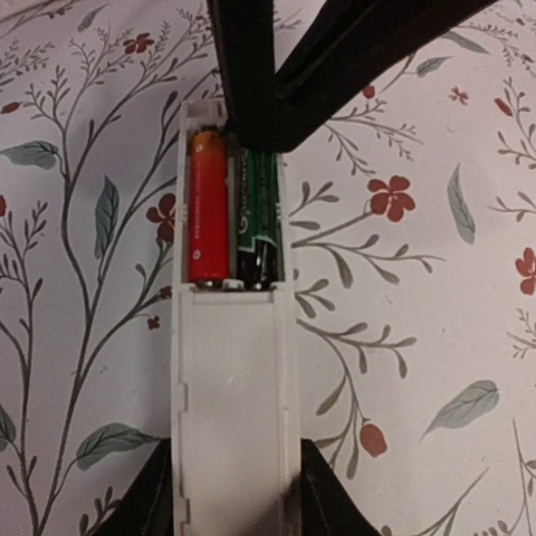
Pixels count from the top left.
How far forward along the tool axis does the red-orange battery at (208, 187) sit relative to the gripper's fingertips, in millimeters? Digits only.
32
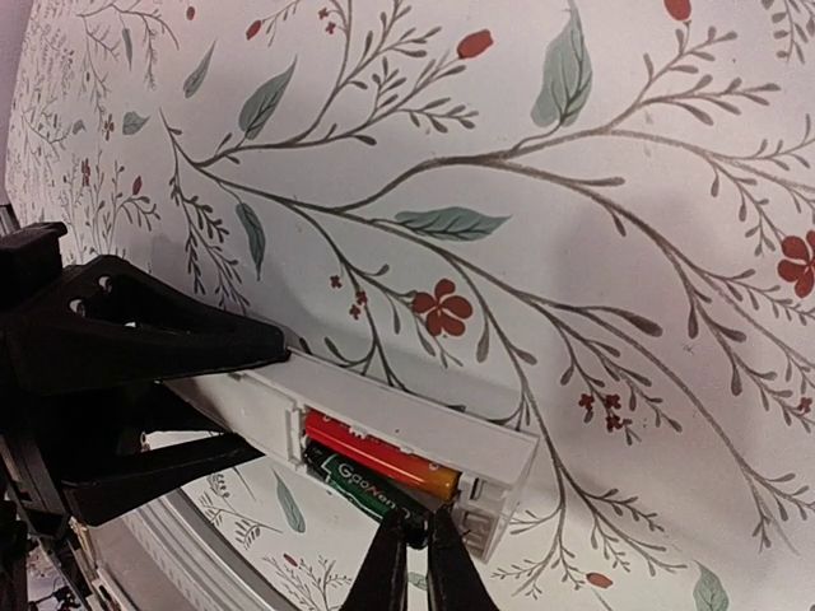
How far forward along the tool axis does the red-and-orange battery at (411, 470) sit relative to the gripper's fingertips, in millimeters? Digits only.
11
